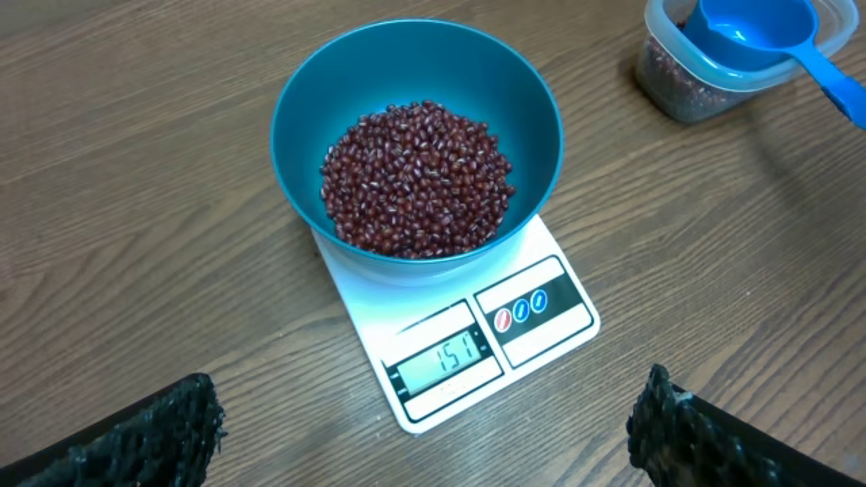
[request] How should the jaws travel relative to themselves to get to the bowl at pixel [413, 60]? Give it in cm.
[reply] 1.5 left, 5.3 up, 25.6 forward
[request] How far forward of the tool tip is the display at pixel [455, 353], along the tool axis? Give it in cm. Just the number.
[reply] 15.6
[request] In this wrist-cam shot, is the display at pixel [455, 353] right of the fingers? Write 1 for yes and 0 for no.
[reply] 1
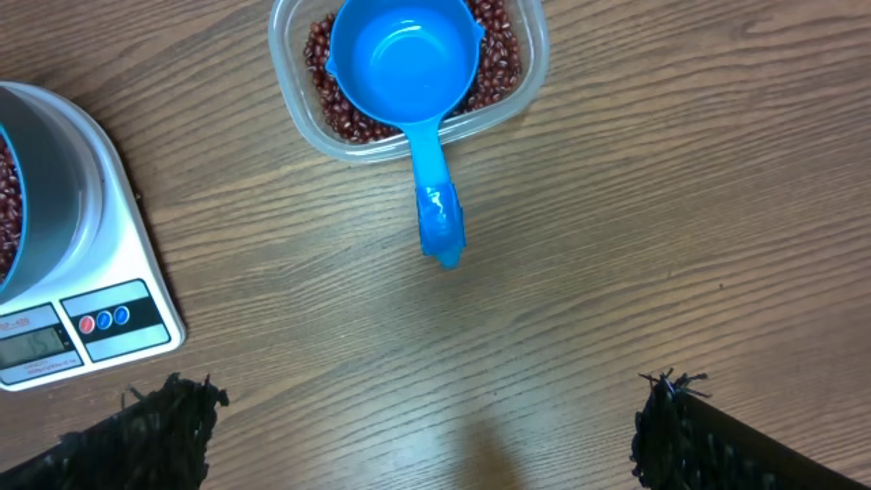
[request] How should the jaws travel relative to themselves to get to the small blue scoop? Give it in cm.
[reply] 1.8 left, 7.2 up, 24.9 forward
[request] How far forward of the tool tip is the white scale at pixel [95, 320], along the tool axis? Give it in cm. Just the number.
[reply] 20.7
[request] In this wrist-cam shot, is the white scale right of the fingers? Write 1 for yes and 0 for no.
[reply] 0
